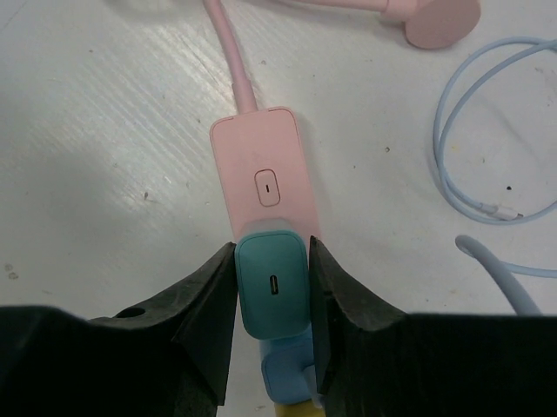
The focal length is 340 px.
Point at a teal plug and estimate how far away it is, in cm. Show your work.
Location: (271, 258)
Edges: (267, 231), (279, 337)
Span in pixels = √((279 - 267)² + (337 - 231)²) = 107 px
Physical span ≈ 4.3 cm
Distance from the camera = focal length · physical span / span in pixels = 340 · 4.3 / 107 = 13.7 cm
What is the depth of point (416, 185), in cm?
19.2
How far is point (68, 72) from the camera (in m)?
0.16
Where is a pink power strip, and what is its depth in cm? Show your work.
Location: (258, 151)
Edges: (224, 192), (308, 173)
Span in pixels = √((308 - 224)² + (192 - 173)²) = 86 px
Physical span ≈ 3.9 cm
Distance from the camera = focal length · physical span / span in pixels = 340 · 3.9 / 86 = 15.4 cm
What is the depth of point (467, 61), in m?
0.18
